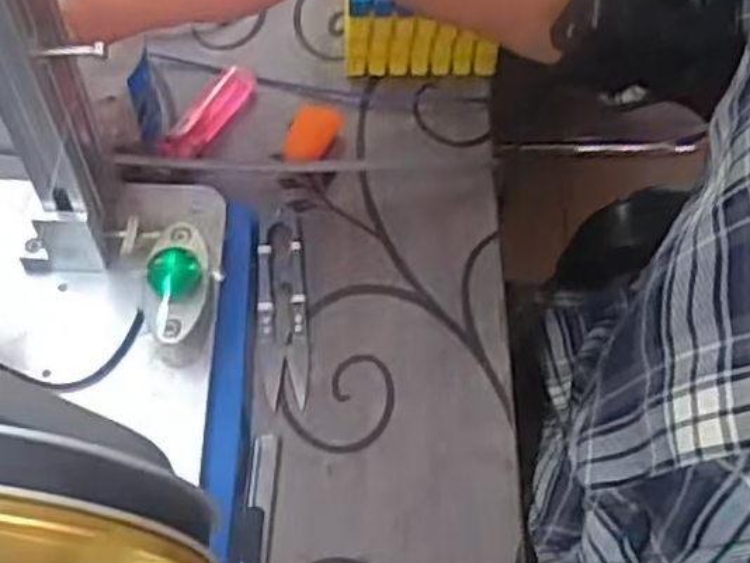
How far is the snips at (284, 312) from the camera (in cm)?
43.5
